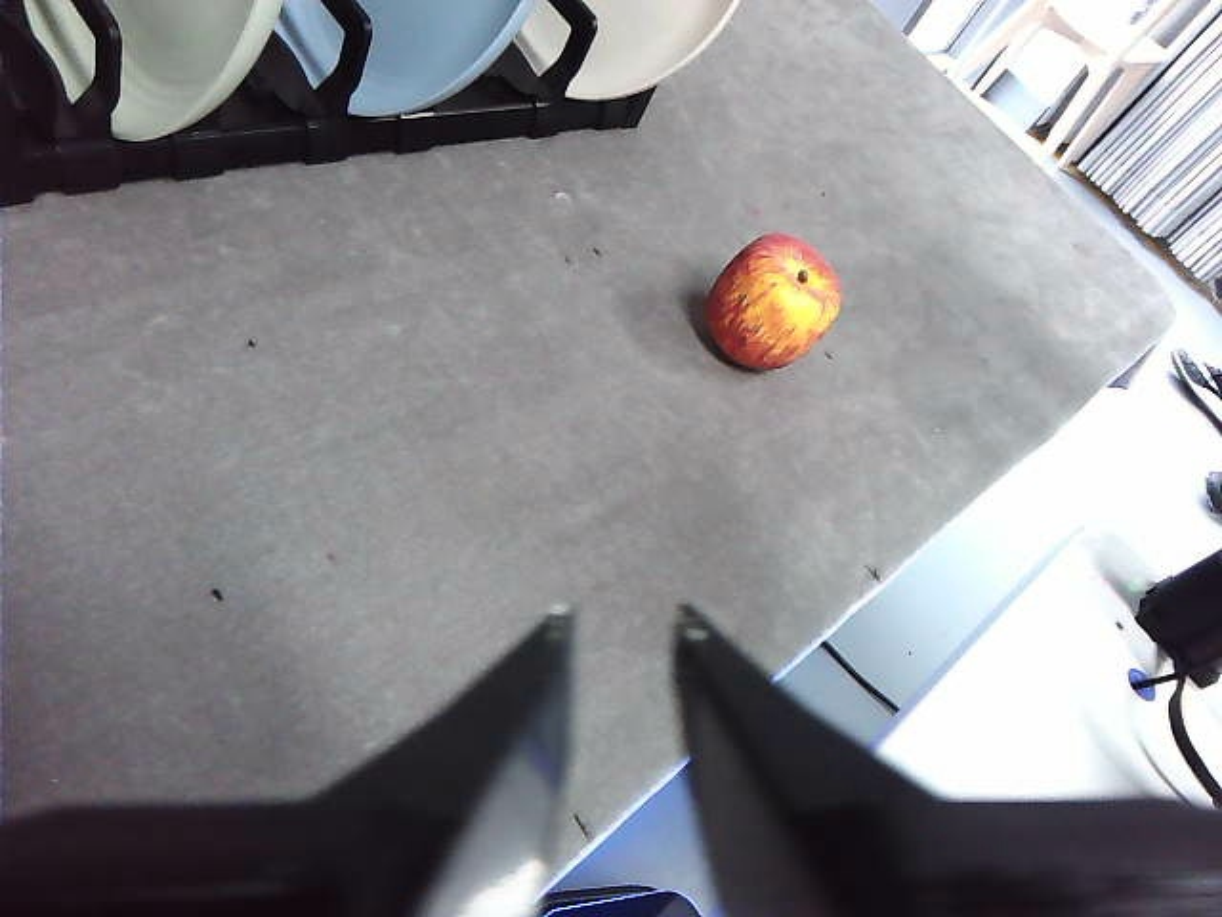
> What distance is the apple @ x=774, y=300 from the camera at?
That's 47.5 cm.
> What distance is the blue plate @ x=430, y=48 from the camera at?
That's 45.3 cm.
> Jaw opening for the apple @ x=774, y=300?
I'd say 7.8 cm.
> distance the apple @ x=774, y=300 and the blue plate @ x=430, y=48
My estimate is 22.3 cm.
